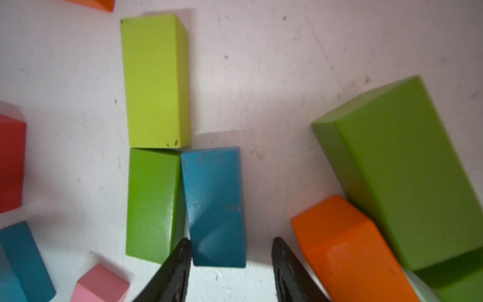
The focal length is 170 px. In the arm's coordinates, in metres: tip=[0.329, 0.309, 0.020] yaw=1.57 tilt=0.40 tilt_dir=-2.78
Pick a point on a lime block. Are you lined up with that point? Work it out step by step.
Lime block: pixel (156, 81)
Going straight down, the gripper lands at: (234, 247)
Offset right in the image ≈ -0.038 m
Offset up in the image ≈ 0.083 m
Image right, in the arm's axes = (cos(yaw), sin(yaw)) = (cos(1.57), sin(1.57)) = (0.001, 1.000)
Image up, in the arm's axes = (-sin(yaw), cos(yaw)) = (-1.000, 0.001)
Move = offset right × image right + offset up × image up = -0.038 × (0.001, 1.000) + 0.083 × (-1.000, 0.001) = (-0.083, -0.038) m
Target = tip + move = (0.329, 0.309) + (-0.083, -0.038) = (0.246, 0.271) m
Length of the move = √((-0.083)² + (-0.038)²) = 0.091 m
Lined up (within 0.02 m)? 0.091 ≥ 0.02, so no
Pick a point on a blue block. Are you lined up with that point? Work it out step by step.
Blue block: pixel (214, 206)
Going straight down, the gripper lands at: (234, 247)
Offset right in the image ≈ -0.010 m
Offset up in the image ≈ 0.024 m
Image right, in the arm's axes = (cos(yaw), sin(yaw)) = (cos(1.57), sin(1.57)) = (0.001, 1.000)
Image up, in the arm's axes = (-sin(yaw), cos(yaw)) = (-1.000, 0.001)
Move = offset right × image right + offset up × image up = -0.010 × (0.001, 1.000) + 0.024 × (-1.000, 0.001) = (-0.024, -0.010) m
Target = tip + move = (0.329, 0.309) + (-0.024, -0.010) = (0.305, 0.299) m
Length of the move = √((-0.024)² + (-0.010)²) = 0.026 m
Lined up (within 0.02 m)? 0.026 ≥ 0.02, so no
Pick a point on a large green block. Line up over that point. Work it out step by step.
Large green block: pixel (407, 170)
Going straight down, the gripper lands at: (234, 247)
Offset right in the image ≈ 0.064 m
Offset up in the image ≈ 0.047 m
Image right, in the arm's axes = (cos(yaw), sin(yaw)) = (cos(1.57), sin(1.57)) = (0.001, 1.000)
Image up, in the arm's axes = (-sin(yaw), cos(yaw)) = (-1.000, 0.001)
Move = offset right × image right + offset up × image up = 0.064 × (0.001, 1.000) + 0.047 × (-1.000, 0.001) = (-0.047, 0.064) m
Target = tip + move = (0.329, 0.309) + (-0.047, 0.064) = (0.282, 0.373) m
Length of the move = √((-0.047)² + 0.064²) = 0.079 m
Lined up already (within 0.02 m)? 0.079 ≥ 0.02, so no
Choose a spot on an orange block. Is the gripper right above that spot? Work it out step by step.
Orange block: pixel (348, 249)
Going straight down, the gripper lands at: (234, 247)
Offset right in the image ≈ 0.047 m
Offset up in the image ≈ 0.018 m
Image right, in the arm's axes = (cos(yaw), sin(yaw)) = (cos(1.57), sin(1.57)) = (0.001, 1.000)
Image up, in the arm's axes = (-sin(yaw), cos(yaw)) = (-1.000, 0.001)
Move = offset right × image right + offset up × image up = 0.047 × (0.001, 1.000) + 0.018 × (-1.000, 0.001) = (-0.018, 0.047) m
Target = tip + move = (0.329, 0.309) + (-0.018, 0.047) = (0.311, 0.356) m
Length of the move = √((-0.018)² + 0.047²) = 0.050 m
Lined up (within 0.02 m)? 0.050 ≥ 0.02, so no
